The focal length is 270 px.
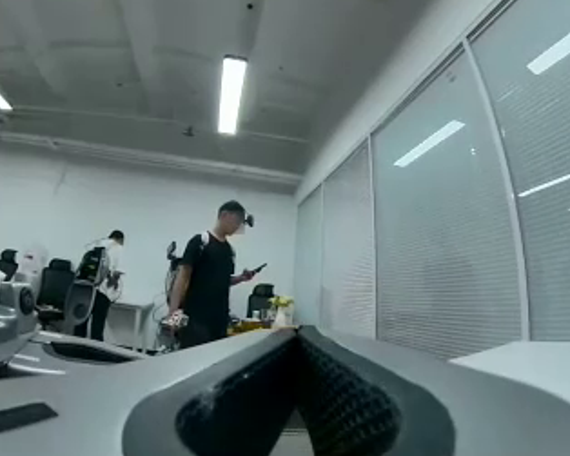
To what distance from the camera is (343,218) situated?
8.023ft

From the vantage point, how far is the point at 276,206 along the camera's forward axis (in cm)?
412.2

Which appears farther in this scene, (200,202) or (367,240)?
(200,202)

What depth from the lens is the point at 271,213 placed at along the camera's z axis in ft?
13.364

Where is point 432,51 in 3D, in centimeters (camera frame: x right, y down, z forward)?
(90.3, -105.7, 133.7)

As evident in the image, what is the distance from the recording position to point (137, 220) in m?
3.613

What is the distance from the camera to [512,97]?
85.5 cm

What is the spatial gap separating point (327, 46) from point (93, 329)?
3.853m

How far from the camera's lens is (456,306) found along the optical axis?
1.136 m

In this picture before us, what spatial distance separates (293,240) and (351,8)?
3021 mm

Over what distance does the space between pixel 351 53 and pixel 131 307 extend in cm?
394.1

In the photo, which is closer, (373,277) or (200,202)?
(373,277)

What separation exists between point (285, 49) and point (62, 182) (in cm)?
366.9

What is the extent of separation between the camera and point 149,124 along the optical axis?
3870 millimetres

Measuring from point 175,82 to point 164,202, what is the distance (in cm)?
168.4

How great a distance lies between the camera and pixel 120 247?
9.604ft

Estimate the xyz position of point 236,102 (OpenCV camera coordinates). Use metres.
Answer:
(-0.477, -1.202, 2.472)

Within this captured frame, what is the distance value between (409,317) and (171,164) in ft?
11.376

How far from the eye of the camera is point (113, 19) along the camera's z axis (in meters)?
2.249

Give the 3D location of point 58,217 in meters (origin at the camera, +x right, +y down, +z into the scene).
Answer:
(-3.238, -0.074, 3.364)

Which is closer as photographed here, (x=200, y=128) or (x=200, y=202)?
(x=200, y=128)

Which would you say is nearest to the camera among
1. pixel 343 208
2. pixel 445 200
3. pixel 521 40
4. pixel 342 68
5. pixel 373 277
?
pixel 521 40

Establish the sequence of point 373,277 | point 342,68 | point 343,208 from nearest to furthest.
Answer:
point 373,277
point 343,208
point 342,68
